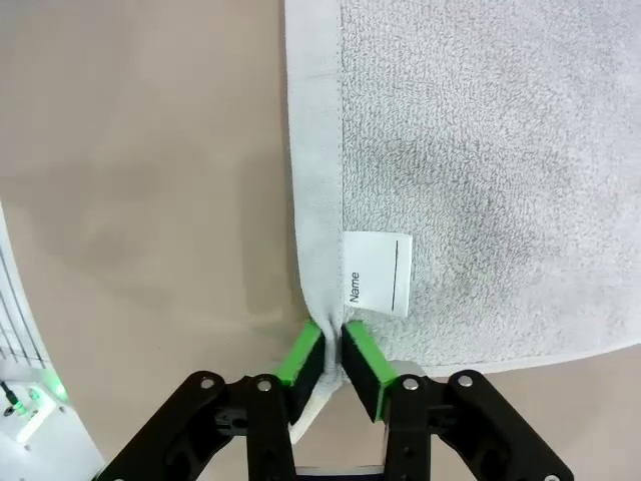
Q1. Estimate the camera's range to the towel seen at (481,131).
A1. 0.12 m, roughly.

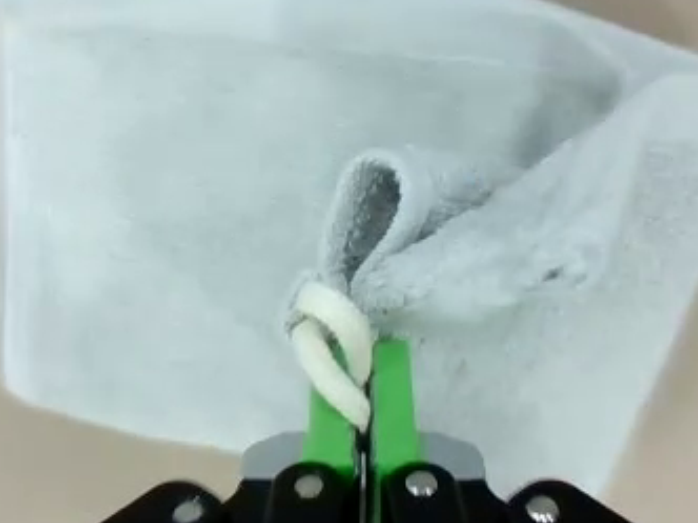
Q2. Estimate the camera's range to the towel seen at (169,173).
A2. 0.24 m, roughly.

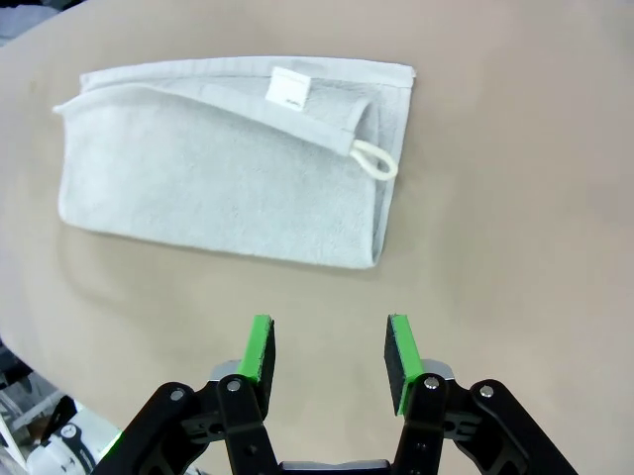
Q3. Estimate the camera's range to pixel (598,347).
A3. 0.23 m, roughly.

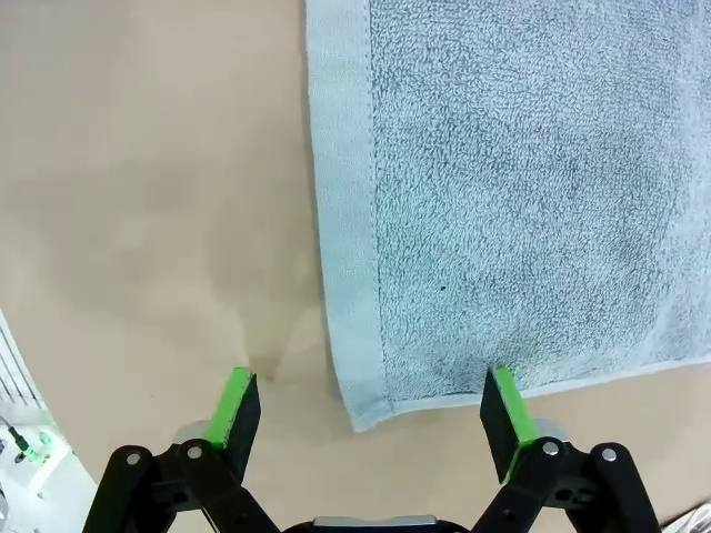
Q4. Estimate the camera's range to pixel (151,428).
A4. 0.17 m, roughly.

